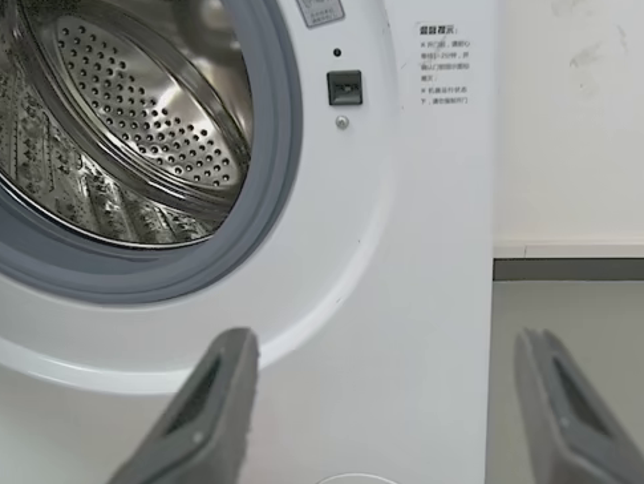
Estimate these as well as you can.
The surface at (303,346) and the machine at (406,237) are 0.129 metres apart.
The surface at (319,343) and the surface at (80,209) are 0.435 metres apart.
The surface at (402,466) and the surface at (84,400) are 0.292 metres apart.
The surface at (7,52) and the surface at (25,41) are 0.032 metres apart.
